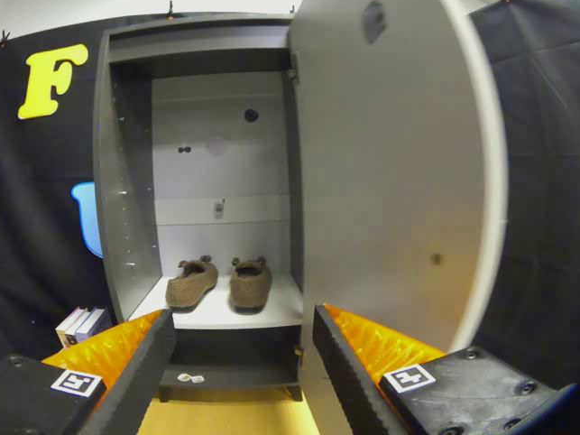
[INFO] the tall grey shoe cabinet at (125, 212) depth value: 51 cm.
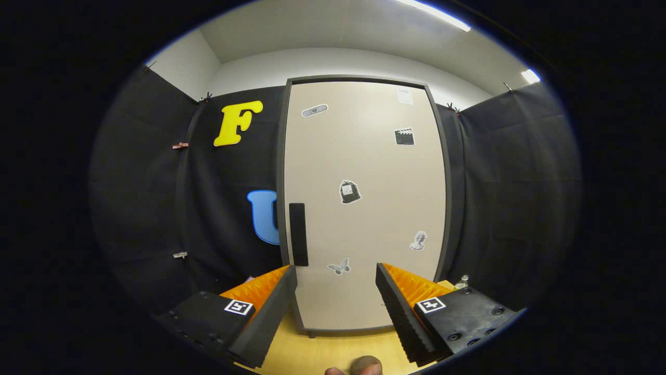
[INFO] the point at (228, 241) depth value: 74 cm.
